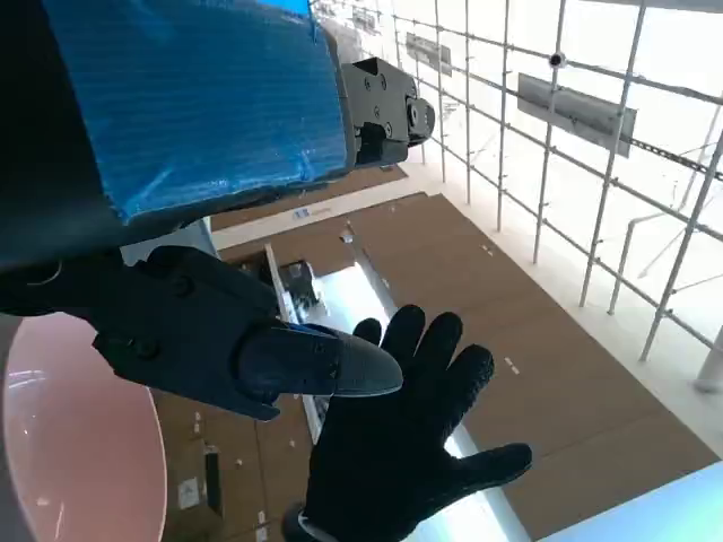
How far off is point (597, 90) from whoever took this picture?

Roughly 2.69 meters.

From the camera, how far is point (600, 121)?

It's 2.71 meters away.

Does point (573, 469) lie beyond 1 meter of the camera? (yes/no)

yes

